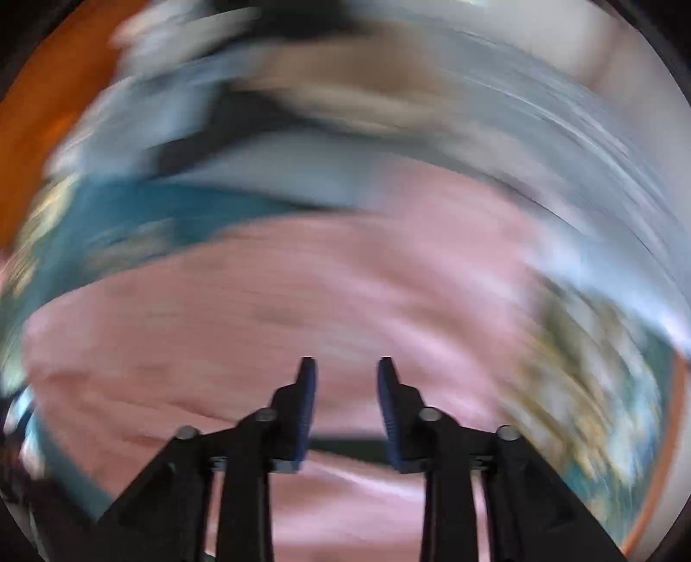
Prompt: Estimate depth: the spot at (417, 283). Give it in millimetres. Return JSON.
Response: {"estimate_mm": 244}

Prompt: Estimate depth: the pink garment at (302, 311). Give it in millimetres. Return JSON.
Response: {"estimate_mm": 243}

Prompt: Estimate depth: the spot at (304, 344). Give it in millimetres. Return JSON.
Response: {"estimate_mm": 235}

